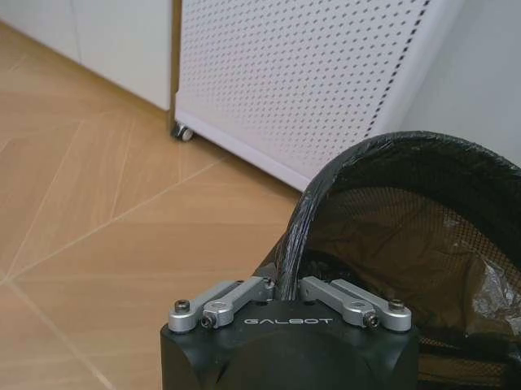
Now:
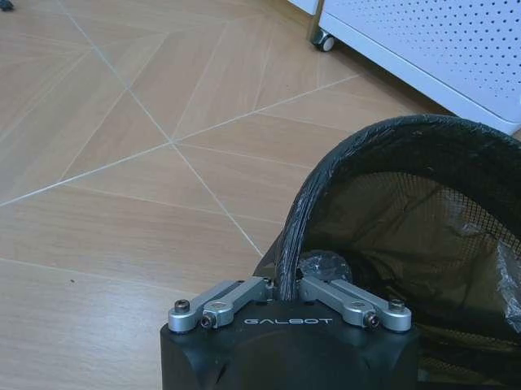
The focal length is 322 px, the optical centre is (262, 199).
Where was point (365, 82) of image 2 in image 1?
[226, 167]
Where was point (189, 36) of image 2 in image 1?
[35, 143]
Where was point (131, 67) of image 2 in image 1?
out of view
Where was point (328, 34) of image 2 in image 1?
[185, 126]
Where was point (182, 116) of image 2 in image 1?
[24, 242]
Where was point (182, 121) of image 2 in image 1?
[24, 249]
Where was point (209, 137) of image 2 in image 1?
[58, 263]
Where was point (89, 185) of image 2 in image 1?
out of view
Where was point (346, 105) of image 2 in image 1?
[209, 195]
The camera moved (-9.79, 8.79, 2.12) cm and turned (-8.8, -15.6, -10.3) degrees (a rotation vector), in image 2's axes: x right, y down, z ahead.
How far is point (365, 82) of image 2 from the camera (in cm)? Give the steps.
In image 1: (226, 167)
Lens distortion: small
Corrected for the turn = (226, 167) rotated by (8.8, 15.6, 10.3) degrees = (325, 117)
Shift in x = 325 - 365 = -40 px
Pixels from centre = 325 - 262 = 63 px
Depth = (focal length * move right - pixels from centre * move ahead) / shift = (322 * (-9.79) - 63 * 2.12) / (-40) = (-3152.38 - 133.56) / (-40) = -3285.94 / (-40) = 82.1 cm
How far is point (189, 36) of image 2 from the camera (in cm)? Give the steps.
In image 1: (35, 143)
Lens distortion: small
Corrected for the turn = (35, 143) rotated by (8.8, 15.6, 10.3) degrees = (156, 72)
Shift in y = 72 - 36 = 36 px
Pixels from centre = 72 - 199 = -127 px
Depth = (focal length * move down - pixels from centre * move ahead) / shift = (322 * 8.79 - (-127) * 2.12) / 36 = (2830.38 - (-269.24)) / 36 = 3099.62 / 36 = 86.1 cm
